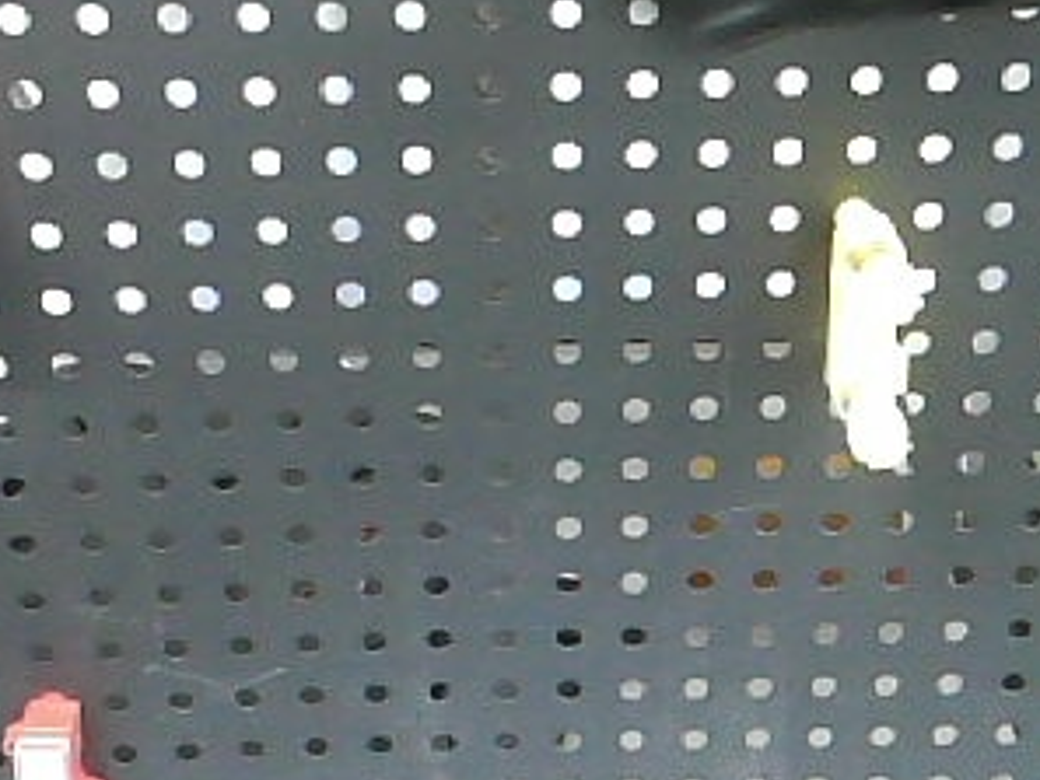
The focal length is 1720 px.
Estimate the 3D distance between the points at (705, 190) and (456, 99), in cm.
5.7
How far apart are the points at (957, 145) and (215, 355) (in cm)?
16.8
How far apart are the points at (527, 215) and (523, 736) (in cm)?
14.1
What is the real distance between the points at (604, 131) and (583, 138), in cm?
0.5
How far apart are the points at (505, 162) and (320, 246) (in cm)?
4.4
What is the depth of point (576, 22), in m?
0.35
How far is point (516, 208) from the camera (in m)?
0.37
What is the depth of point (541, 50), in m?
0.36
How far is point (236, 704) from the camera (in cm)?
42.5
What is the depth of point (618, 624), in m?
0.42
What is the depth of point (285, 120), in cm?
35.8
